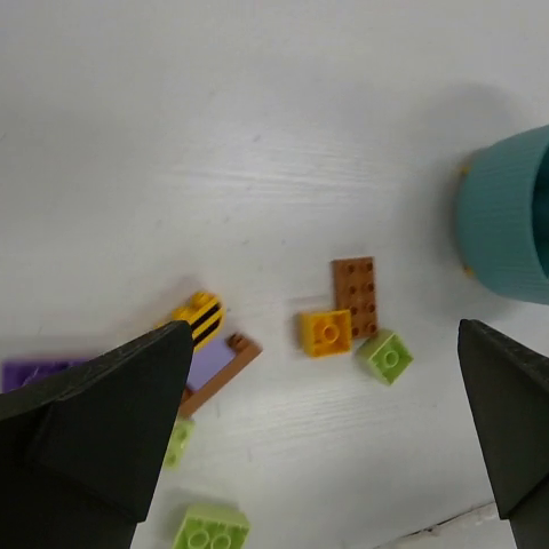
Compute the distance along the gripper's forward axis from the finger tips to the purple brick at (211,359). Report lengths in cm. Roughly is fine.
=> 6 cm
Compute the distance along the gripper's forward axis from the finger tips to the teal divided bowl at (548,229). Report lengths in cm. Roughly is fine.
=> 17 cm
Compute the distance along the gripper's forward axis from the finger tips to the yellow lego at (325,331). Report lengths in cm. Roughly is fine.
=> 10 cm
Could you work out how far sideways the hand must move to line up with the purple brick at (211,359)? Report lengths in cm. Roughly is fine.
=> left 7 cm
